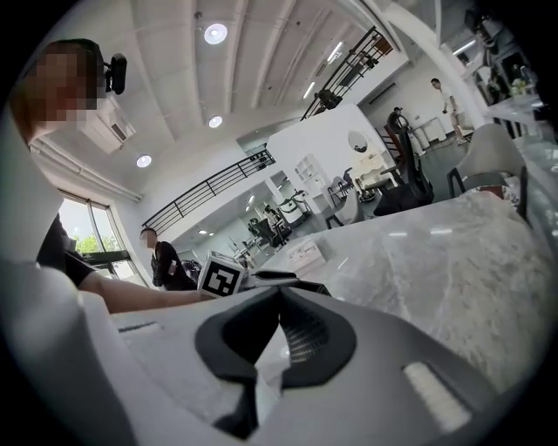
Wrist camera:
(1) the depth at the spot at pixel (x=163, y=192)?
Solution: 4321 millimeters
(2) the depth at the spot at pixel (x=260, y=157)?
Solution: 5917 millimeters
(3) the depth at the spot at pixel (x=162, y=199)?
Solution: 4291 millimeters
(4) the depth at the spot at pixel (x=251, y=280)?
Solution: 248 millimeters
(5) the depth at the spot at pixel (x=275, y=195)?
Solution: 5700 millimeters
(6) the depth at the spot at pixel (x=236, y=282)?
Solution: 203 millimeters
